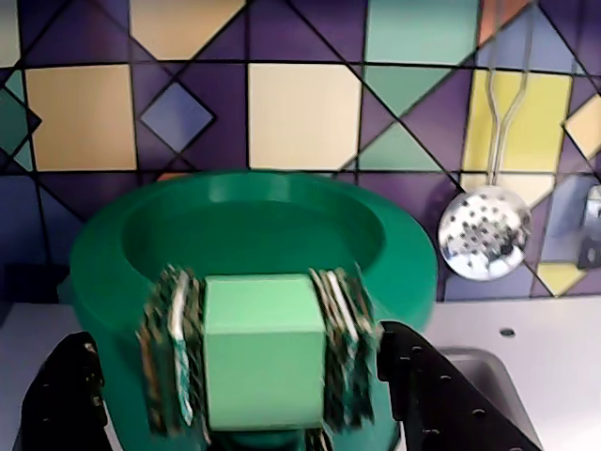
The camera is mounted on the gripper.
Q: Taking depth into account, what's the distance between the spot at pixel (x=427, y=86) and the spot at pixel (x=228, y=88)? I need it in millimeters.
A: Approx. 98 millimetres.
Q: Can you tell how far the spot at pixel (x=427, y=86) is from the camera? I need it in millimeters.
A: Approx. 305 millimetres.
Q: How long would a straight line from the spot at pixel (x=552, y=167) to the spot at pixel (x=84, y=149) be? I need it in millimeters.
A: Approx. 248 millimetres.
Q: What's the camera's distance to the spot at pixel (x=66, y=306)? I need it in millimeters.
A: Approx. 343 millimetres.
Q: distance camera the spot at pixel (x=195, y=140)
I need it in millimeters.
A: Approx. 303 millimetres.
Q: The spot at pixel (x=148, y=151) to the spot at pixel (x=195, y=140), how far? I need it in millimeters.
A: Approx. 24 millimetres.
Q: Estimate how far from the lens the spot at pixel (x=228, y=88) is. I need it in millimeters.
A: Approx. 293 millimetres.
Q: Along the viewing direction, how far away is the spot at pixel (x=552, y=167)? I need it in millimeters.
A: Approx. 333 millimetres.
